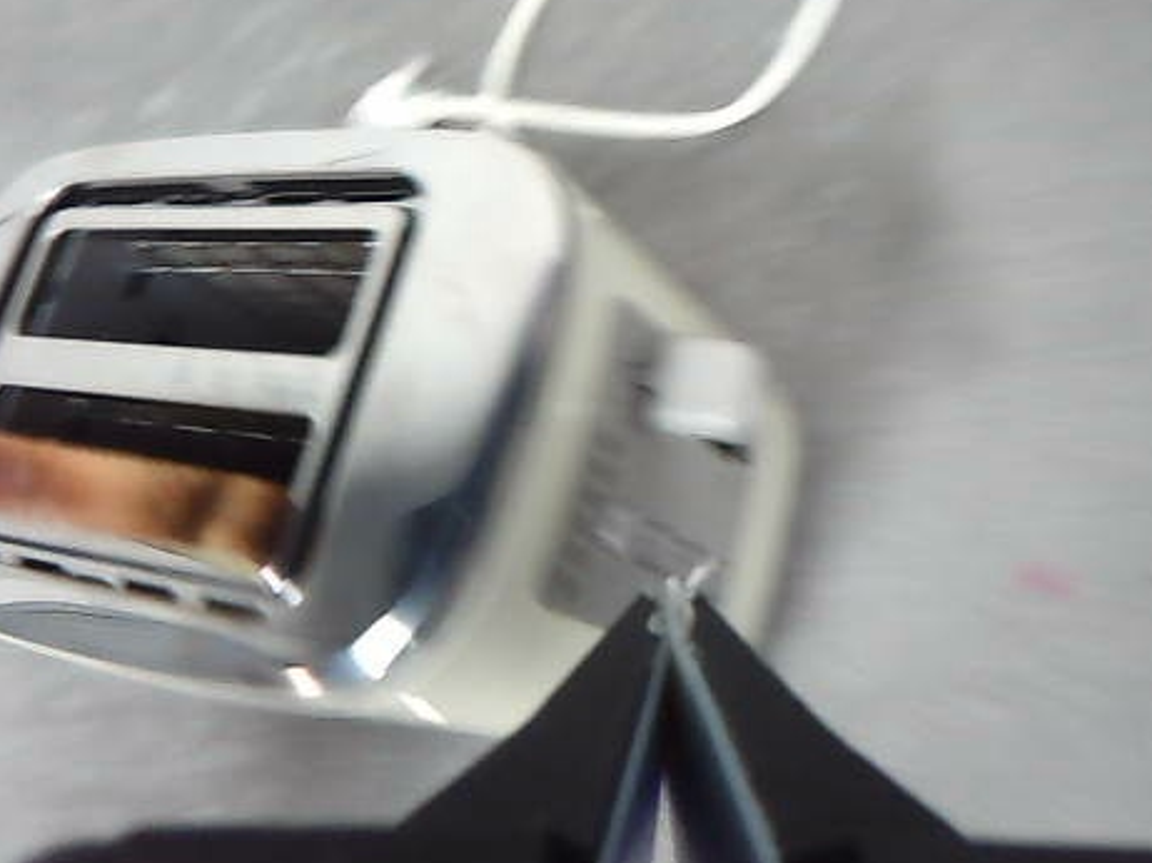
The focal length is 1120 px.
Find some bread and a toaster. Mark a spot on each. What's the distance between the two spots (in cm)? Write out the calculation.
Bread: at (83, 487), depth ~ 28.3 cm
Toaster: at (350, 427), depth ~ 27.4 cm
Difference in the image plane ~ 7.1 cm
Depth difference = 28.3 - 27.4 = 0.9 cm
Straight-line distance = sqrt(difference in the image plane**2 + depth difference**2) = sqrt(7.1**2 + 0.9**2) = 7.2 cm
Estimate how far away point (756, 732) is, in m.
0.095
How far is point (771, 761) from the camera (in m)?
0.091
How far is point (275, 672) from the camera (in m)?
0.262
